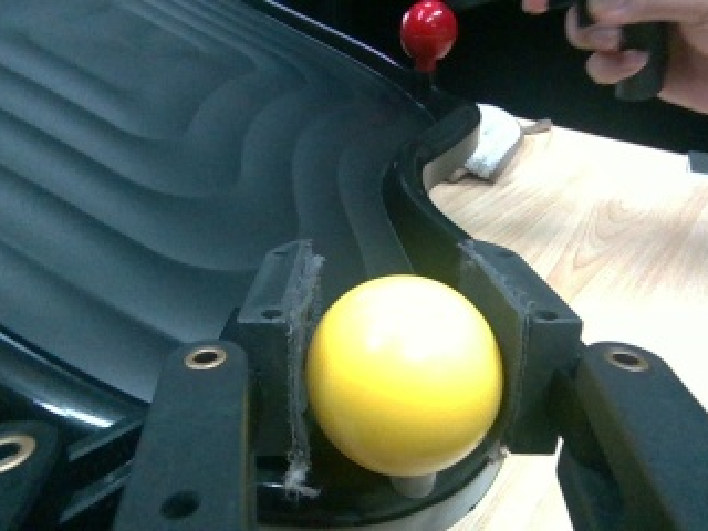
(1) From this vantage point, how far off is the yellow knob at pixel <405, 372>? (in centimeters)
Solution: 7.4 cm.
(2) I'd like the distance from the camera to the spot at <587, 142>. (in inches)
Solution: 19.4 in.
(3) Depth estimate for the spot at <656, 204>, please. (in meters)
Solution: 0.391 m.
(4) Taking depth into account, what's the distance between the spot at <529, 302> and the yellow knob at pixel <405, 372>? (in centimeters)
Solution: 2.5 cm.
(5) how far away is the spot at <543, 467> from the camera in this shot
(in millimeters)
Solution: 207 mm.
